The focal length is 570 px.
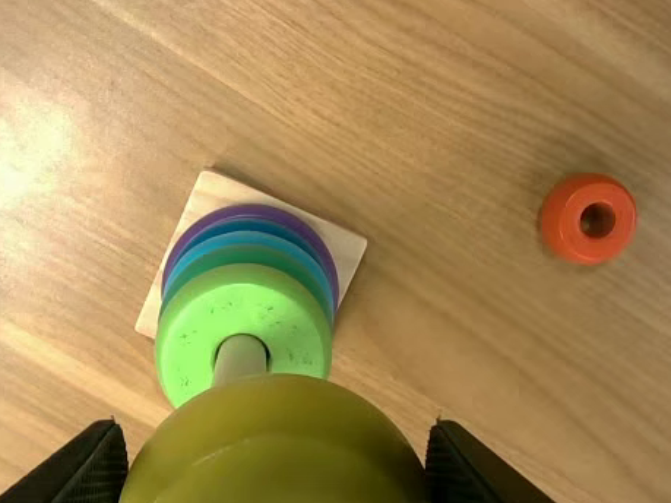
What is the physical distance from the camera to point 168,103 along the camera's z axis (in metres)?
0.260

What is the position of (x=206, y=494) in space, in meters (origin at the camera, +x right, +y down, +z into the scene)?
(-0.018, 0.034, 0.078)

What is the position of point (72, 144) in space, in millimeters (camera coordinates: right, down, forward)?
(-125, -51, 257)

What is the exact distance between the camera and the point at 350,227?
28.3 cm

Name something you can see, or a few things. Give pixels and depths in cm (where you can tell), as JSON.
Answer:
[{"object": "orange ring", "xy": [562, 221]}, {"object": "yellow ring", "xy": [272, 448]}, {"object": "wooden peg", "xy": [239, 360], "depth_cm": 15.0}, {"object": "light green ring", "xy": [201, 328]}]

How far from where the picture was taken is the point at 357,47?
26.9cm

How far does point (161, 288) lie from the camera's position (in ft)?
0.834

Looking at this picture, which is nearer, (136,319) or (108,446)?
(108,446)

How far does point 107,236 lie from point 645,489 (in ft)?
1.051

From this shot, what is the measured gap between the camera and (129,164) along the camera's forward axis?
263mm

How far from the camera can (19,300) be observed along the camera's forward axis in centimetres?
26.6

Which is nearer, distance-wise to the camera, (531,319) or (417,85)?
(417,85)

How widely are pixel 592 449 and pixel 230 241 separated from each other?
0.796ft

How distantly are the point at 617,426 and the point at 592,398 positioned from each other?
2.3 centimetres

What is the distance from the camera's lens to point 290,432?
3.22 inches

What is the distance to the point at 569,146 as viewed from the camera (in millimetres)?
292

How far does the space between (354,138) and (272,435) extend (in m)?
0.212

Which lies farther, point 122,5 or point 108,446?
point 122,5
